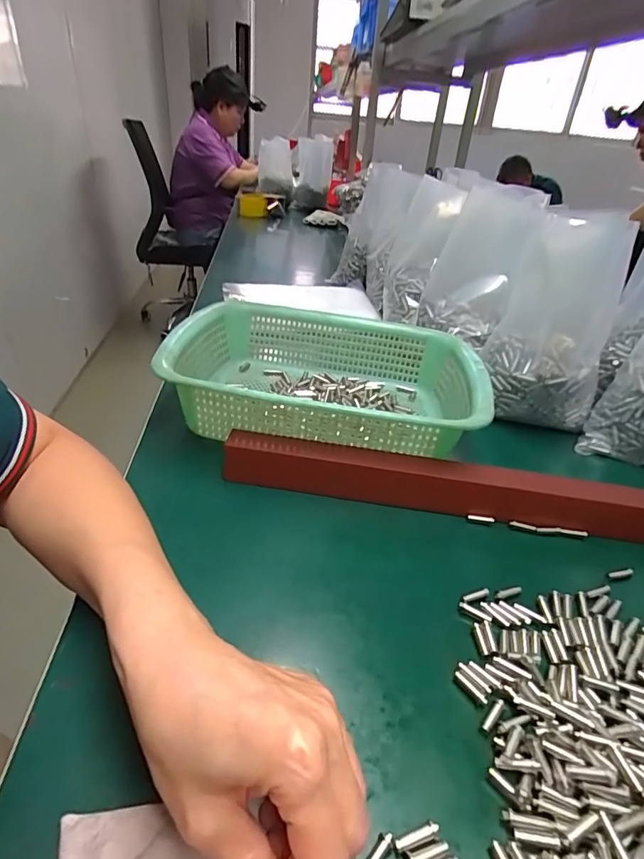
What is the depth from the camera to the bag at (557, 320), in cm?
50.9
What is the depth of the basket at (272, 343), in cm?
47.5
